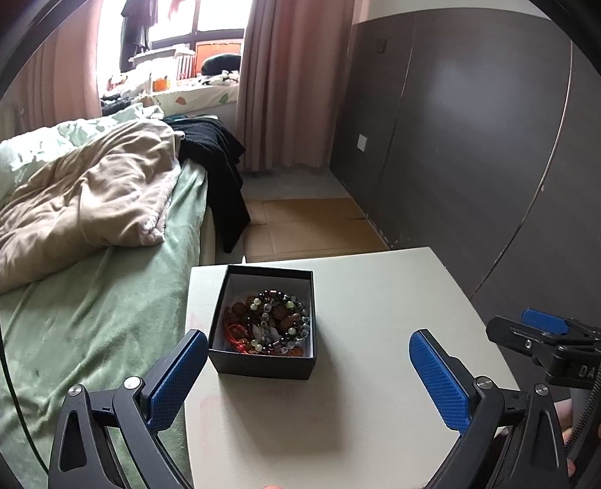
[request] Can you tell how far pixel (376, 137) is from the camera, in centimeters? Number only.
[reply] 113.7
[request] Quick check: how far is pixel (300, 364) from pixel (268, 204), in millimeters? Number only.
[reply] 1198
